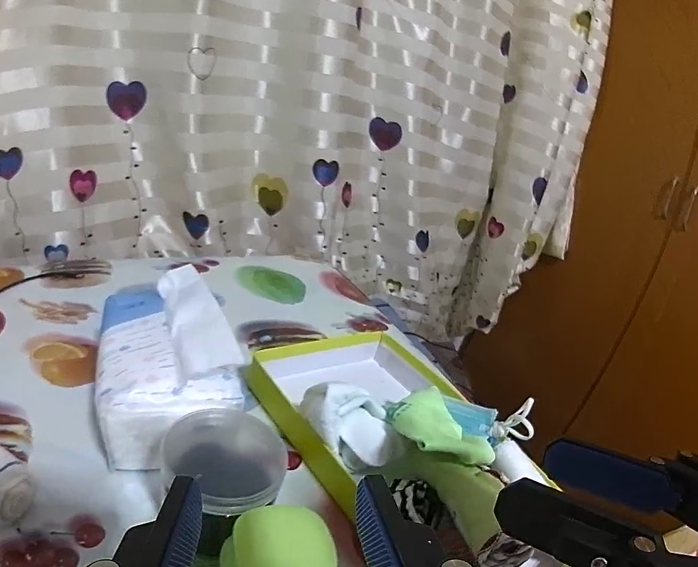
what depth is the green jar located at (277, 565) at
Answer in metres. 0.158 m
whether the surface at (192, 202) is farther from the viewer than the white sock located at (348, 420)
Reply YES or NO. YES
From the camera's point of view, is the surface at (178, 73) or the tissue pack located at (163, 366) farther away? the surface at (178, 73)
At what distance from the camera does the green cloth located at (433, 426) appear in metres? 0.263 m
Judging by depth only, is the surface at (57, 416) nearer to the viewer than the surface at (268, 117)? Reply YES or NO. YES
